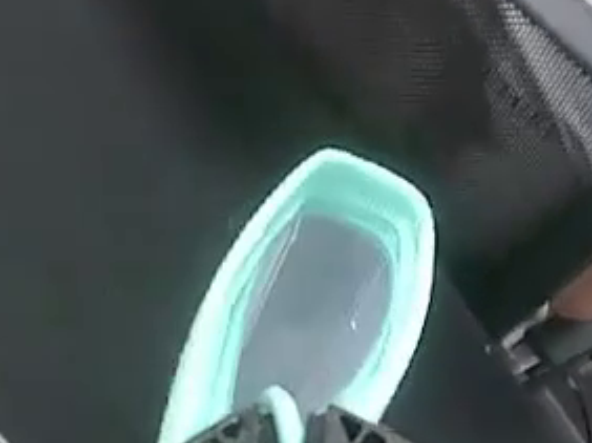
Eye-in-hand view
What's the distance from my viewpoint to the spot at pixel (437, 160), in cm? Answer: 68.2 centimetres
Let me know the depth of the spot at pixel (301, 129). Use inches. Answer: 23.2 inches
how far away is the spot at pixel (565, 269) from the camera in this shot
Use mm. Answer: 671 millimetres
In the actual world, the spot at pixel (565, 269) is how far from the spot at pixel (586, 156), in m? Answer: 0.100 metres
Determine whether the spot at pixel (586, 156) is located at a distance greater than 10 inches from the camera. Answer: Yep
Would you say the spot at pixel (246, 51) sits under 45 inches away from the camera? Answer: Yep
